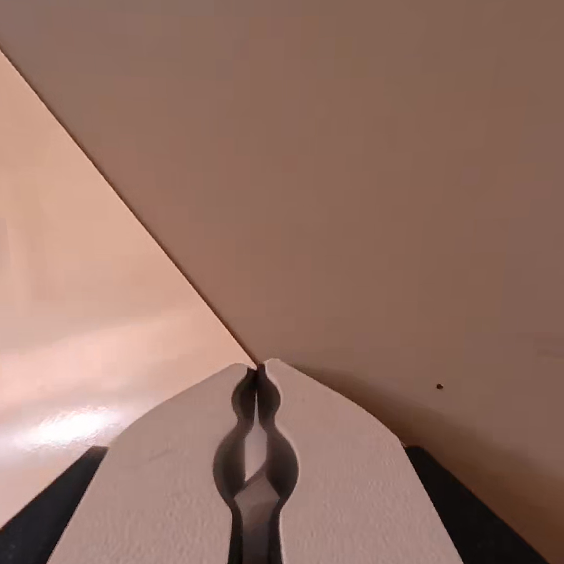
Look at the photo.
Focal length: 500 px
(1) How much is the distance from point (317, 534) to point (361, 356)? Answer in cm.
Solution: 7.8 cm
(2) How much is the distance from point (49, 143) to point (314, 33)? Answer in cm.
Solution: 9.2 cm
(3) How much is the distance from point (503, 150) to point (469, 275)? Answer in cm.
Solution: 3.6 cm
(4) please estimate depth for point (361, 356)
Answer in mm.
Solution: 145 mm
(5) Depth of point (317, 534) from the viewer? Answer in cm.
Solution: 7.1 cm
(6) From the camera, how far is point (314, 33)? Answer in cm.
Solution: 17.8 cm
